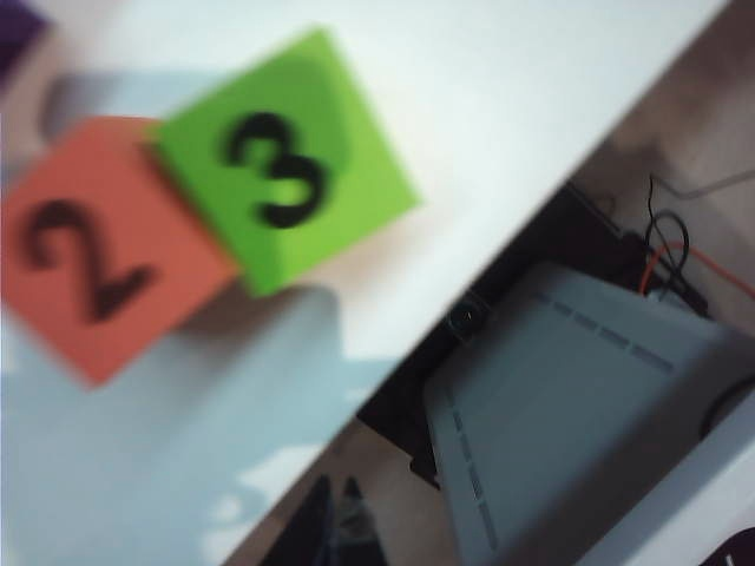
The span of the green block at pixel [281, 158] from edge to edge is 48 millimetres.
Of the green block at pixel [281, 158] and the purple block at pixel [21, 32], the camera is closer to the green block.
